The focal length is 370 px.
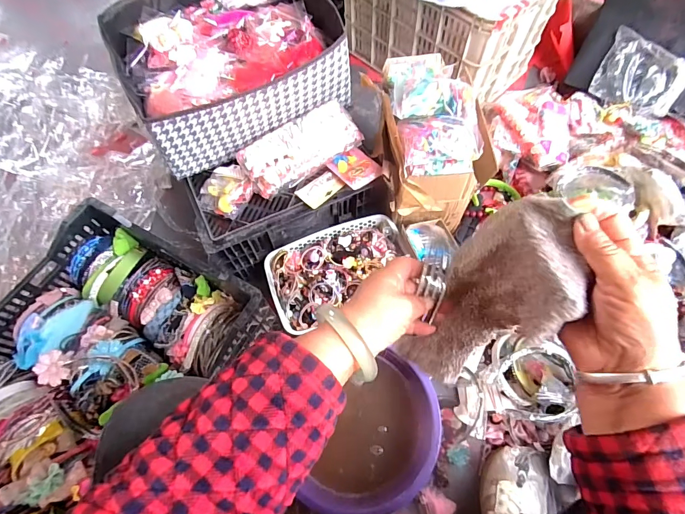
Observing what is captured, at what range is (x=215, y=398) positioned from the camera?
10.72 inches

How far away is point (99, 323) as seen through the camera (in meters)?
0.686

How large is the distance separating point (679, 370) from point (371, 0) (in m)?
1.105

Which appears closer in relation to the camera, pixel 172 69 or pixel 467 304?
pixel 467 304

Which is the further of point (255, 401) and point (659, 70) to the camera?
point (659, 70)

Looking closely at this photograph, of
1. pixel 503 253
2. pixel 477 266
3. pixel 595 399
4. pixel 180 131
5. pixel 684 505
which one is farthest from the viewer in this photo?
pixel 180 131

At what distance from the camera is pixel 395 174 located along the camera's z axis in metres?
0.702

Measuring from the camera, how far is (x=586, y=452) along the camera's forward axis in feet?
0.851

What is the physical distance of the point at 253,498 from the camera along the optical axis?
249 millimetres

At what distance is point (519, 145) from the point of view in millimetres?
931

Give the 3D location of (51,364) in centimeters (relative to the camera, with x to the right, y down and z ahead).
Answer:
(-49.3, 18.3, 63.4)

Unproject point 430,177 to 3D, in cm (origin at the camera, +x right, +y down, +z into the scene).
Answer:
(16.2, -14.6, 68.9)

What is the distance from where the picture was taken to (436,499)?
67.2 cm

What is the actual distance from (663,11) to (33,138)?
1.665m

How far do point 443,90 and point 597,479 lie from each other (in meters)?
0.609

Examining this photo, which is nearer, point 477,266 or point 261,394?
point 261,394

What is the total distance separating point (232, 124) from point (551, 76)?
1.028 meters

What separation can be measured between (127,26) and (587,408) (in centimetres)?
96.2

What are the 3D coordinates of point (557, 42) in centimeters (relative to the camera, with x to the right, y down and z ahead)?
(63.5, -63.4, 110.6)

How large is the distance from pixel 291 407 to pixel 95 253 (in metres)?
0.650

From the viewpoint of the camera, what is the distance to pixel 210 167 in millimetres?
763

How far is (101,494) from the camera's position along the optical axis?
0.788 ft

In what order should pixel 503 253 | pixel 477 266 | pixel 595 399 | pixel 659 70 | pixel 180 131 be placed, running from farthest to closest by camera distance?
pixel 659 70, pixel 180 131, pixel 477 266, pixel 503 253, pixel 595 399
